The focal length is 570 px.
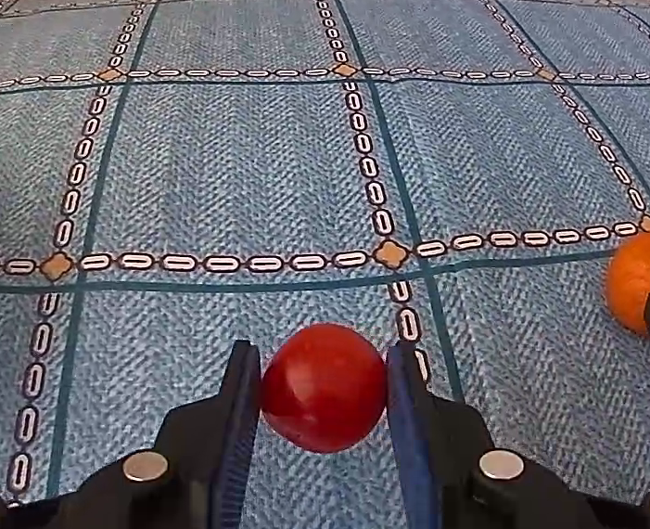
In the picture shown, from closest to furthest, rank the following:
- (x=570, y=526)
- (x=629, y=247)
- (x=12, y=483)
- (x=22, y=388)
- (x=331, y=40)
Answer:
1. (x=570, y=526)
2. (x=12, y=483)
3. (x=22, y=388)
4. (x=629, y=247)
5. (x=331, y=40)

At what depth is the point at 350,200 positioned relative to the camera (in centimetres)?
23.3

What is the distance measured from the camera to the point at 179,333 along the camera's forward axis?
18.7cm

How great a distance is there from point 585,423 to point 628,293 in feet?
0.163

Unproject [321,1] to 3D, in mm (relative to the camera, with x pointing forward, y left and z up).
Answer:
(366, 2, 181)

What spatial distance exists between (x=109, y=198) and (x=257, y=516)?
0.139 metres

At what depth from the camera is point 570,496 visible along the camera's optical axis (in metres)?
0.073

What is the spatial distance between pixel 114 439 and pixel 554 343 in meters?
0.153

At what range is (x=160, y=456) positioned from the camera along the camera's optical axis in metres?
0.084

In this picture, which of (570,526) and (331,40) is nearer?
(570,526)

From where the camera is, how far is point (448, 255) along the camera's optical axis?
0.711ft

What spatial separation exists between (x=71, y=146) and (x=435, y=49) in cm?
21.9

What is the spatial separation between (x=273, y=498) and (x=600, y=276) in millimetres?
154

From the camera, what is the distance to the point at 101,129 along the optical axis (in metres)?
0.249

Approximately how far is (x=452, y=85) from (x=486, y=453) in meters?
0.248

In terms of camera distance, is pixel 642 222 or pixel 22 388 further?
pixel 642 222

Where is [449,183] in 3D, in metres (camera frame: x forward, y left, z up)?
(0.241, -0.054, 0.035)

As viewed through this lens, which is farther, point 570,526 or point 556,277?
point 556,277

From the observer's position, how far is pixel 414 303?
202mm

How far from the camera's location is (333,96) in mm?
280

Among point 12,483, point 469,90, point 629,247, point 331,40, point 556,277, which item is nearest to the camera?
point 12,483

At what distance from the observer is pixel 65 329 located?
0.597 feet

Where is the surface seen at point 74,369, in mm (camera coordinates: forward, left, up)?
(173, 82, -36)
